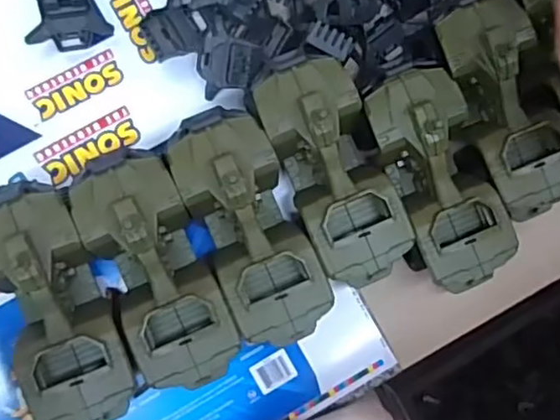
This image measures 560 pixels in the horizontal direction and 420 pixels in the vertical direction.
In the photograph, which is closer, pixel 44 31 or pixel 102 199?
pixel 102 199

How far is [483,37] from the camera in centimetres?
48.1

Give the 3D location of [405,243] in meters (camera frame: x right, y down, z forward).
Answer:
(0.100, 0.027, 0.481)

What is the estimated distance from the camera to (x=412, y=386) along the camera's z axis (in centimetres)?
95.5

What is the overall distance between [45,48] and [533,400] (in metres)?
0.961

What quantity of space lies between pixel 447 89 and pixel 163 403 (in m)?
0.355

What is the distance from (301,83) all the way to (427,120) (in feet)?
0.334

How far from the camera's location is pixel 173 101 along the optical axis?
0.529m

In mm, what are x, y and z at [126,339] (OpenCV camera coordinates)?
(-116, 97, 459)

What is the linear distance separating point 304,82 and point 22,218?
23.4 cm

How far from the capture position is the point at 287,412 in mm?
529

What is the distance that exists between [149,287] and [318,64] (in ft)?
0.716

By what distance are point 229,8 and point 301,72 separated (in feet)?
0.294

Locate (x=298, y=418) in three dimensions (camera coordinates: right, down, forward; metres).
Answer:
(0.016, 0.182, 0.527)

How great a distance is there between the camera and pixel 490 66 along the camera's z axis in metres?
0.482

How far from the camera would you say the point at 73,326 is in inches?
18.27

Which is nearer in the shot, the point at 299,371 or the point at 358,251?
the point at 358,251

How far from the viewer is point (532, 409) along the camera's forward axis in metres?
1.053

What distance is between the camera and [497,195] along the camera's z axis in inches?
19.16

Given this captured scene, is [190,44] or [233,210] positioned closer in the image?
[233,210]

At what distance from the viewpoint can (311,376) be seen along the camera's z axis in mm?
531
